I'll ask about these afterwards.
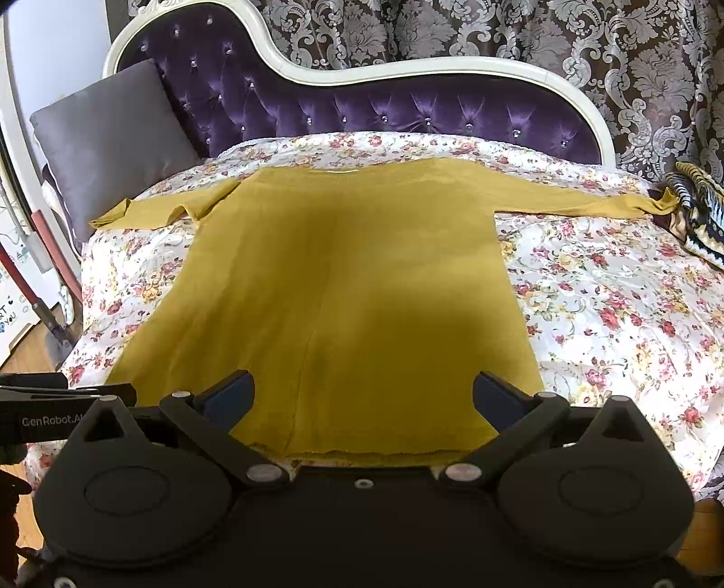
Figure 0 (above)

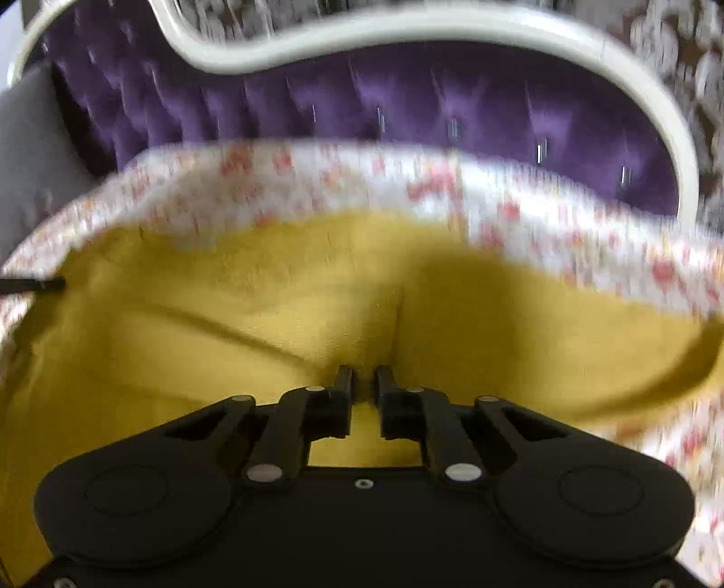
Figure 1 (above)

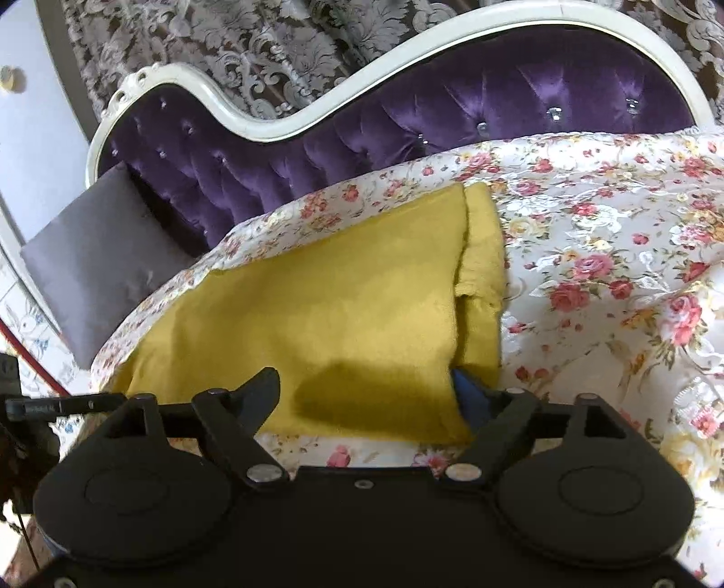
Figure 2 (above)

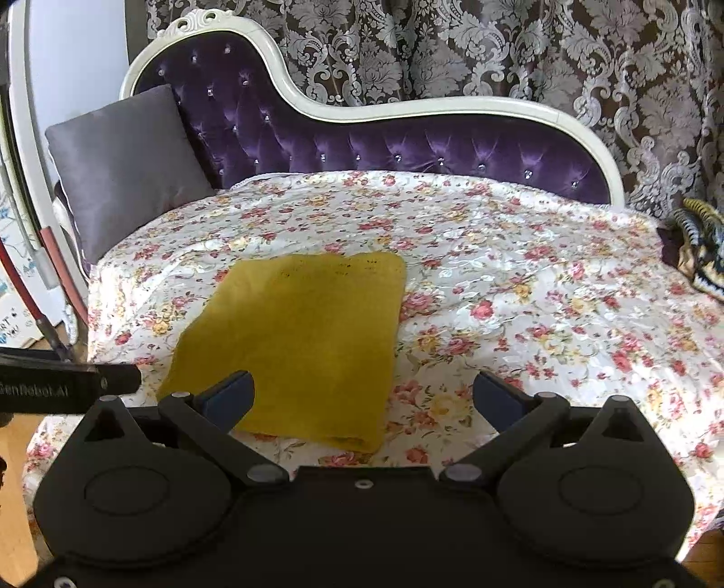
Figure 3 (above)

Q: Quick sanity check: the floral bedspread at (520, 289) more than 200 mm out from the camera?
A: Yep
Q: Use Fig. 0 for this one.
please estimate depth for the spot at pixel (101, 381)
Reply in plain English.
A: Roughly 244 mm.
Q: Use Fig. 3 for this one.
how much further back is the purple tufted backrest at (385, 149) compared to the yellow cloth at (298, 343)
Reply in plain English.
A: Around 384 mm deeper.
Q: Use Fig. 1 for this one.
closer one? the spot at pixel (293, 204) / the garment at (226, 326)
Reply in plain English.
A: Should be the garment at (226, 326).
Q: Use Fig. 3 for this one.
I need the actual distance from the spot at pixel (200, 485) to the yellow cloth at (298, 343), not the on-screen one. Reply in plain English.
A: About 244 mm, straight-line.
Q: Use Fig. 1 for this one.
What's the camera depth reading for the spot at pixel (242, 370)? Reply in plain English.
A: Roughly 176 mm from the viewpoint.
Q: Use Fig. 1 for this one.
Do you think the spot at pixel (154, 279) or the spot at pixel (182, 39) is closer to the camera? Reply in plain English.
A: Looks like the spot at pixel (154, 279).
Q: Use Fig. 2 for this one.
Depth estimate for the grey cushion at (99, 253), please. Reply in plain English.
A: About 539 mm from the camera.
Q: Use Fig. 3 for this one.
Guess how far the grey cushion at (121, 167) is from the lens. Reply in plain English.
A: Maybe 537 mm.
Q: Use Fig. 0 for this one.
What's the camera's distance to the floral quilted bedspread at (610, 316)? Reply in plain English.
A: Approximately 263 mm.
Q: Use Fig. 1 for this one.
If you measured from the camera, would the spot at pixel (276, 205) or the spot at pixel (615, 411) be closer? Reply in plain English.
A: The spot at pixel (615, 411) is closer.
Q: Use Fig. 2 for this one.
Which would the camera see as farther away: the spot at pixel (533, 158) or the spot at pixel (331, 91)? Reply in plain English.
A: The spot at pixel (331, 91) is further.
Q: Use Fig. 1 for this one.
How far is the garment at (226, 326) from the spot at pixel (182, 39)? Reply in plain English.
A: Somewhere around 552 mm.
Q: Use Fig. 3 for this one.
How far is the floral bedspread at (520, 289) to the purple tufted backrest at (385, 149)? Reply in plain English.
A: It comes to 479 mm.
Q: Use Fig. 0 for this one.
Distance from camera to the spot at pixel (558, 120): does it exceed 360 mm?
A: Yep
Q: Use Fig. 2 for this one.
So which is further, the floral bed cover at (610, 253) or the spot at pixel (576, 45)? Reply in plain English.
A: Probably the spot at pixel (576, 45).
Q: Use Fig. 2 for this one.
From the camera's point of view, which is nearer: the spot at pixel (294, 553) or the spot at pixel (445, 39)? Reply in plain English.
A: The spot at pixel (294, 553), it seems.
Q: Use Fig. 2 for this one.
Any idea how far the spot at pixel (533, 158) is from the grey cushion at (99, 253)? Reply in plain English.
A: It's about 768 mm.
